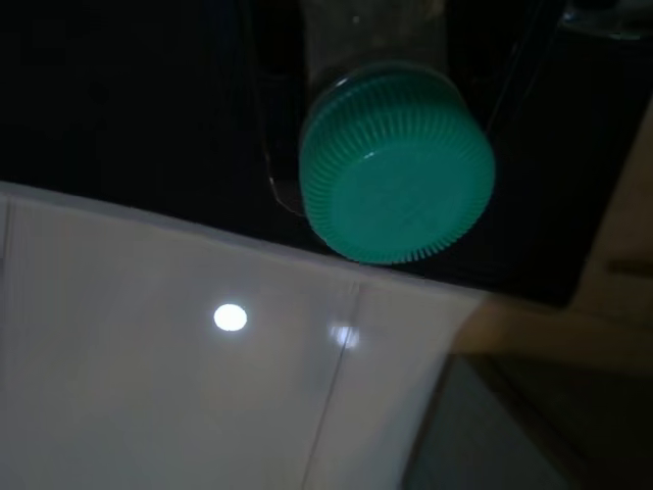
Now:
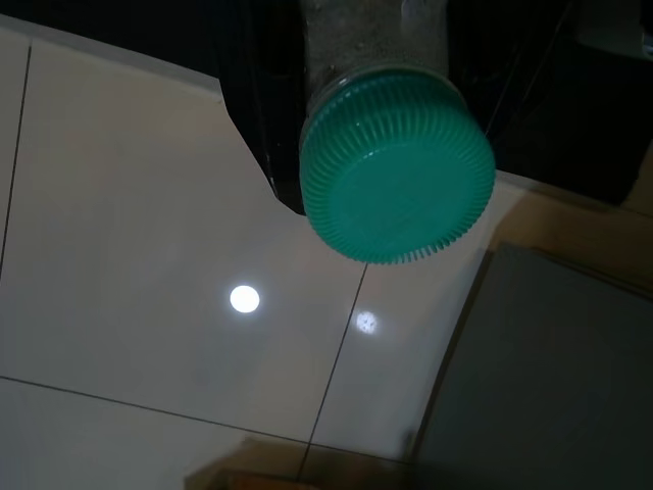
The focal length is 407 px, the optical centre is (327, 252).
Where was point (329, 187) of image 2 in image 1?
on the gripper
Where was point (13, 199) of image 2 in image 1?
out of view
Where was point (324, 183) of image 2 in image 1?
on the gripper
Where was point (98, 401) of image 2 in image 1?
out of view
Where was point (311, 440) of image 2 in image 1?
out of view
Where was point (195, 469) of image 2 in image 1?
out of view
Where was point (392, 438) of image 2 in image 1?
out of view
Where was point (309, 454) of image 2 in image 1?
out of view
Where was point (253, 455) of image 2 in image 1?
out of view
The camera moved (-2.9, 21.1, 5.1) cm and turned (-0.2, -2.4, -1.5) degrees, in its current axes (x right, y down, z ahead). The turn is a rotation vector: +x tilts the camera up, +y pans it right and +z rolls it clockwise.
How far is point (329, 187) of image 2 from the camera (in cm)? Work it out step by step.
Same point in image 1: it moves with the camera, so can't triangulate
Depth by eye ≈ 6.4 cm
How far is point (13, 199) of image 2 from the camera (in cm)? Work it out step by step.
Same point in image 1: out of view, so can't triangulate
Depth by eye ≈ 63.2 cm
